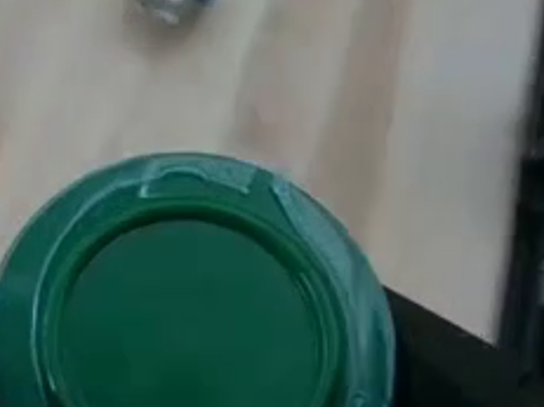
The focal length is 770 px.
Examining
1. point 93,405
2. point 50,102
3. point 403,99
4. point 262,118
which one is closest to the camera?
point 93,405

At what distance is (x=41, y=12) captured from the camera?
0.345 m

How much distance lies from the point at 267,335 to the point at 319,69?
12.37 inches

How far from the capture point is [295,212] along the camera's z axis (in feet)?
0.284

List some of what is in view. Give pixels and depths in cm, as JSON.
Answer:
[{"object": "green-lidded jar", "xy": [187, 351], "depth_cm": 7.9}]

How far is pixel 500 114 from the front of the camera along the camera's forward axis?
408mm

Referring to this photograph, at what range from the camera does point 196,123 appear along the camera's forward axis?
352mm

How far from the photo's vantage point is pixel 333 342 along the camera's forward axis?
0.082 metres

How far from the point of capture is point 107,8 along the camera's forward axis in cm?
35.8

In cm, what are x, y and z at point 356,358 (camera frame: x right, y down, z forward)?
(0.8, 1.6, 8.3)

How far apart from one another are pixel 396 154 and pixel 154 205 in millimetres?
306

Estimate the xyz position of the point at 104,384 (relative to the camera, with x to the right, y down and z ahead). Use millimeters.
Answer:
(-17, 18, 76)

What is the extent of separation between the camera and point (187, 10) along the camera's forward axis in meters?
0.362

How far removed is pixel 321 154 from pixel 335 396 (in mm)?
290

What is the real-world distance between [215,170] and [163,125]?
0.264m

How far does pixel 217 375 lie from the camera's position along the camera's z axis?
0.258 ft

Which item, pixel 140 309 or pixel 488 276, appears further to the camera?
pixel 488 276

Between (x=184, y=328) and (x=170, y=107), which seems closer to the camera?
(x=184, y=328)
